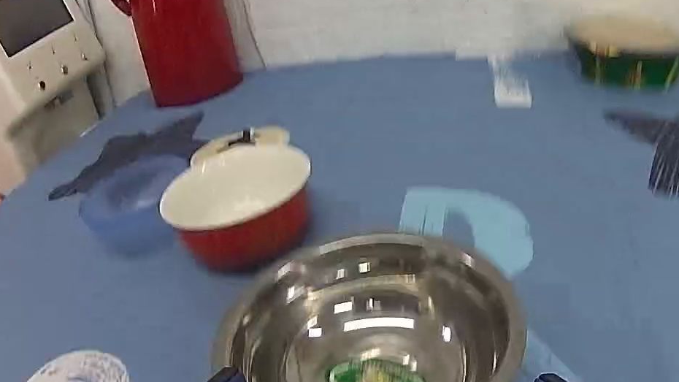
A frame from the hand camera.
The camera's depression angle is 29 degrees.
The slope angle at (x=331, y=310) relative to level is 35 degrees.
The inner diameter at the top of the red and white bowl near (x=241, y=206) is 9.8 centimetres.
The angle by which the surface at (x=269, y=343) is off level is 50 degrees.
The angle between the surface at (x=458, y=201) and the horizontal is 0 degrees.
